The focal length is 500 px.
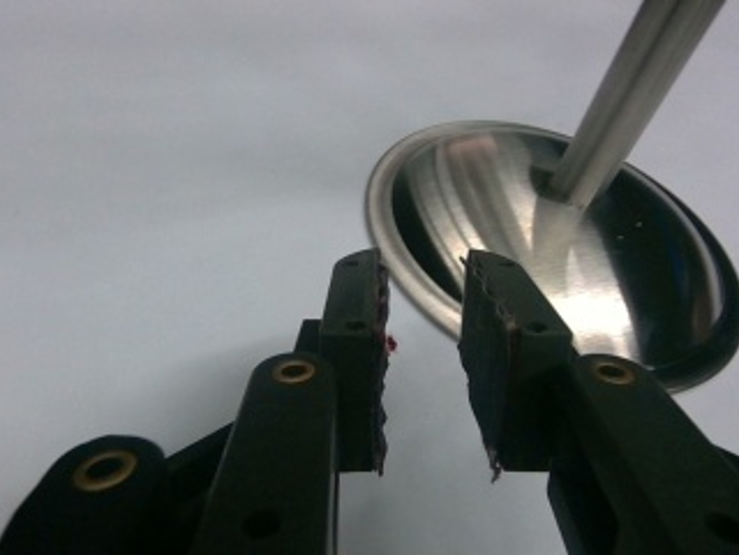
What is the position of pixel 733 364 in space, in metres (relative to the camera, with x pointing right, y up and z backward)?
(0.121, -0.029, -0.164)

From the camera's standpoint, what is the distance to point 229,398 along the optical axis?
0.130 meters

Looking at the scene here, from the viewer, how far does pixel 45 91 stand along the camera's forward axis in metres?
0.208

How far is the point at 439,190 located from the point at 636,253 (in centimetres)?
7.7

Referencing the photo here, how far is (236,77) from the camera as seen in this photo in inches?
9.41

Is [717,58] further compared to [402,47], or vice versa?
[717,58]

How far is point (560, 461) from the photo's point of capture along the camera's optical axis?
0.246 feet

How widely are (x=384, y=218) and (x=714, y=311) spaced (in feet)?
0.398

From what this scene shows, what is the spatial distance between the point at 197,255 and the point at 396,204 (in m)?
0.072

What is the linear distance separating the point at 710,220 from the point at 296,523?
0.786 feet

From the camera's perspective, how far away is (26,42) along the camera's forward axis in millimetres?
231

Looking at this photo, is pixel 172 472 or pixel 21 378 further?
pixel 21 378

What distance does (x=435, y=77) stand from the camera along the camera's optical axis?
27.2 centimetres

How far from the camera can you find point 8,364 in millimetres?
127

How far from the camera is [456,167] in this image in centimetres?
20.8

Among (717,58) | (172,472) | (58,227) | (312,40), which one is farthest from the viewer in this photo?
(717,58)

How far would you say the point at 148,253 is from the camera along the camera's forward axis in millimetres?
158

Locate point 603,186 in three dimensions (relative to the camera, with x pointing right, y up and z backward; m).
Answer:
(0.080, 0.031, -0.170)

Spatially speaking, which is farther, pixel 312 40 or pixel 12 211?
pixel 312 40

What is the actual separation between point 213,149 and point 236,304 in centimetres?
7.9

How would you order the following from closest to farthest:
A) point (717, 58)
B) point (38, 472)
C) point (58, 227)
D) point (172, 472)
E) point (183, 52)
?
point (172, 472), point (38, 472), point (58, 227), point (183, 52), point (717, 58)

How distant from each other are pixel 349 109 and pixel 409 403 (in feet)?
0.497

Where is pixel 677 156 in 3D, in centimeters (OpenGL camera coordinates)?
(16.0, 6.3, -25.7)
